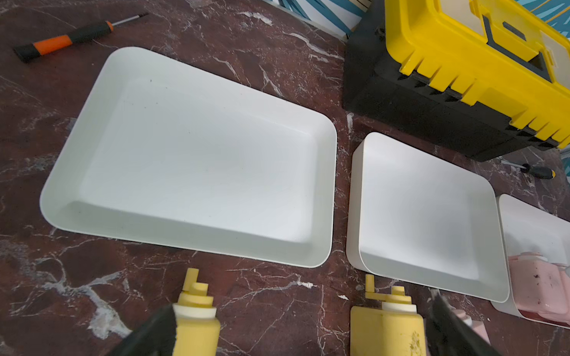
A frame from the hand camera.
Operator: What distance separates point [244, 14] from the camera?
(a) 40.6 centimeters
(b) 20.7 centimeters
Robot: (a) 40.6 centimeters
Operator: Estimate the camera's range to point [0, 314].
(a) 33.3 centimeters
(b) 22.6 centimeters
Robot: (b) 22.6 centimeters
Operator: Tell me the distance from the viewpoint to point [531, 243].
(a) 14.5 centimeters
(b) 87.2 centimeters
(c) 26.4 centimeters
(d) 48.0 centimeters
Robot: (d) 48.0 centimeters
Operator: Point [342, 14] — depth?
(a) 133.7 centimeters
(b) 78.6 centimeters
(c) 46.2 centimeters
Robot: (c) 46.2 centimeters
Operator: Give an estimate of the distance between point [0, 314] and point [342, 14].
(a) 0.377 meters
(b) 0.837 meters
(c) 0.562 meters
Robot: (c) 0.562 meters
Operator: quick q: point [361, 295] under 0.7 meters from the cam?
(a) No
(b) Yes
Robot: (b) Yes
